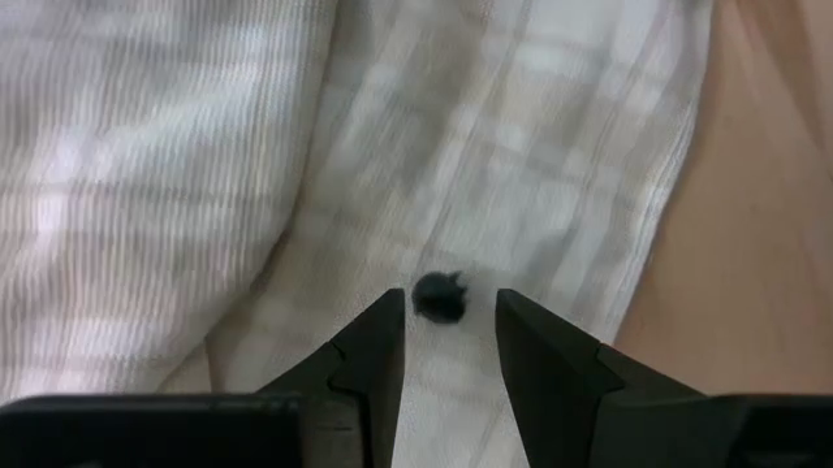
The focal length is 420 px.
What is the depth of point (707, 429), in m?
0.040
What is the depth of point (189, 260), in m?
0.098
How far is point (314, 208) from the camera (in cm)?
11.5
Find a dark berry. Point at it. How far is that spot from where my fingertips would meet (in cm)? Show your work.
Where the fingertips would meet: pixel (458, 311), depth ≈ 11.0 cm
Dark berry: pixel (441, 297), depth ≈ 11.7 cm
Ahead = object depth - fingertip depth = 11.7 - 11.0 = 0.7 cm
Right of the fingertips ≈ -0.4 cm
Down from the fingertips ≈ -0.3 cm
Straight-line distance = sqrt(ahead^2 + right^2 + down^2) = sqrt(0.7^2 + (-0.4)^2 + (-0.3)^2) = 0.9 cm
